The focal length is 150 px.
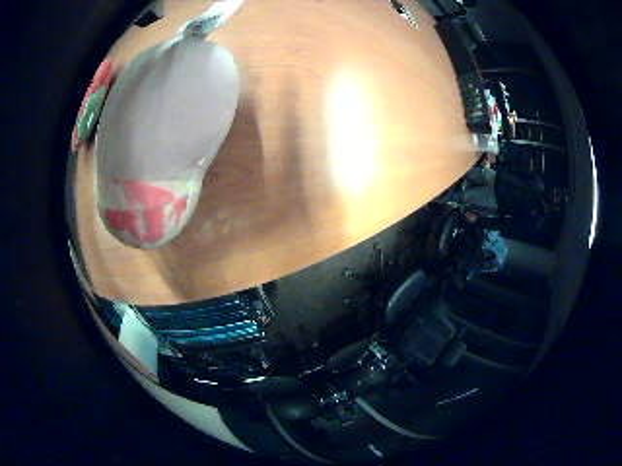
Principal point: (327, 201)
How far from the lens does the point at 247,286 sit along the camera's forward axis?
144mm

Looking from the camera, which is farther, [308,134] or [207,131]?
[308,134]

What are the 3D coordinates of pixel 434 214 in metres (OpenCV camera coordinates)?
(1.541, 0.223, 1.803)

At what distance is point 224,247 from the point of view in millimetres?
127

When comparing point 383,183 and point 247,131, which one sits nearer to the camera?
point 247,131

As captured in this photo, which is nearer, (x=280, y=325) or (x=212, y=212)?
(x=212, y=212)

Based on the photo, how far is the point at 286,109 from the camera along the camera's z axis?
13.5cm

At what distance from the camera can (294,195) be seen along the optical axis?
6.18 inches

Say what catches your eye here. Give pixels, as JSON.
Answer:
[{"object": "white plush", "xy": [160, 136]}]

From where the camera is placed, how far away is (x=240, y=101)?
0.110m

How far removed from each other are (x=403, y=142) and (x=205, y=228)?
31.7cm

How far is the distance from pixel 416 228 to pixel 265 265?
2.139 m

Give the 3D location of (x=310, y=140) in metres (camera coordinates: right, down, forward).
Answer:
(-0.020, -0.065, 0.155)

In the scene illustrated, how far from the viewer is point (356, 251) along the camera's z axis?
4.242ft

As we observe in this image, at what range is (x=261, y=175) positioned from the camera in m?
0.136

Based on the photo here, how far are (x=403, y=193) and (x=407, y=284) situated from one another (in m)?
1.036

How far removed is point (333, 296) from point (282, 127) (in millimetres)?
1539

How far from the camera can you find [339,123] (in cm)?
16.8
